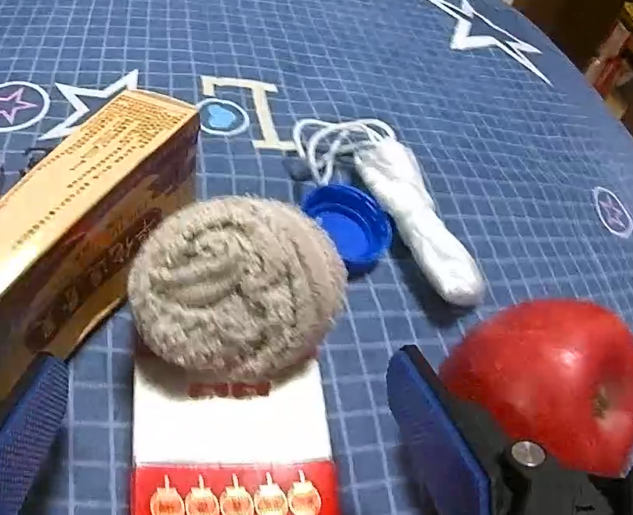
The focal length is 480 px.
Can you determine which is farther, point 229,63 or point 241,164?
point 229,63

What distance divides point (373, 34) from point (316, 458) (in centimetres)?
29.1

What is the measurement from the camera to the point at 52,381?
9.5 cm

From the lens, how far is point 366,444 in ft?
0.51

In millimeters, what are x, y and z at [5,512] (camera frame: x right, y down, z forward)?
(-54, 48, 66)

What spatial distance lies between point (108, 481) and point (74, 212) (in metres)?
0.08

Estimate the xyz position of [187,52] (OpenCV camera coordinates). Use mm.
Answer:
(-69, -114, 244)

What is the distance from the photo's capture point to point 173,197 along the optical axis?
15.2cm

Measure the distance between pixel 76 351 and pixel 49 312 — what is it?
0.093ft

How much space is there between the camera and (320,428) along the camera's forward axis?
0.13 metres

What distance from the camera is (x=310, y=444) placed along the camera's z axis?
0.13 m

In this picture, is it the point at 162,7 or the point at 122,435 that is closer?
the point at 122,435

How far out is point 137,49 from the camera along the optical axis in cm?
23.4

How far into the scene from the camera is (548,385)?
11.9 cm

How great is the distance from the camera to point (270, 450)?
4.82 inches

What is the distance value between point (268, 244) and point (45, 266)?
0.06 m

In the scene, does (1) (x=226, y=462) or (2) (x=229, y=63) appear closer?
(1) (x=226, y=462)

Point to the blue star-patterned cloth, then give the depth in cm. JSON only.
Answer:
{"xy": [146, 16], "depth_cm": 25.5}
